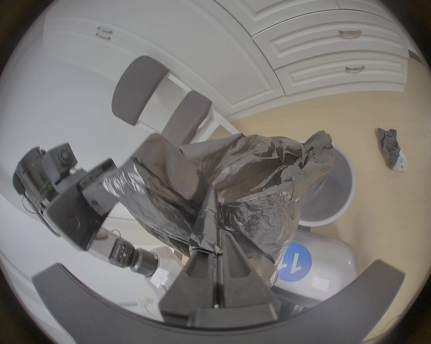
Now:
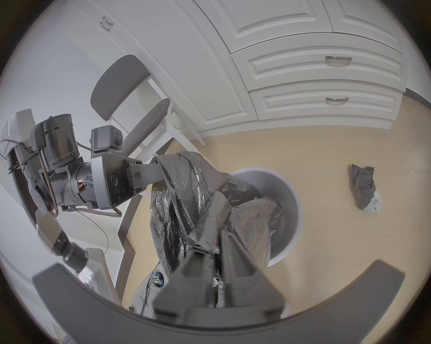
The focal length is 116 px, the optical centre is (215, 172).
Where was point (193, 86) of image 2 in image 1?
[216, 73]
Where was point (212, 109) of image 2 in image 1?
[237, 92]
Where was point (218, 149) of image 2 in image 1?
[249, 130]
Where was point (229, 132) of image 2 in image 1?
[256, 112]
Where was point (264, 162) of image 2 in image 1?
[300, 134]
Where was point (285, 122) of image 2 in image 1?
[311, 93]
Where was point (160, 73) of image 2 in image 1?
[178, 67]
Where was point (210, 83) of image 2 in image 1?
[233, 67]
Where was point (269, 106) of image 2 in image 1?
[295, 81]
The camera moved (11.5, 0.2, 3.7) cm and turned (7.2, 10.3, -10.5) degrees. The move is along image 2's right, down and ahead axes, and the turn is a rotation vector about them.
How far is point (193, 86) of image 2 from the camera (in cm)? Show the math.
Same point in image 1: (216, 73)
Lens distortion: too large to triangulate
Depth by eye ≈ 52.3 cm
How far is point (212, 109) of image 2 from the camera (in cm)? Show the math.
Same point in image 1: (237, 92)
Lens distortion: too large to triangulate
Depth by eye ≈ 63.9 cm
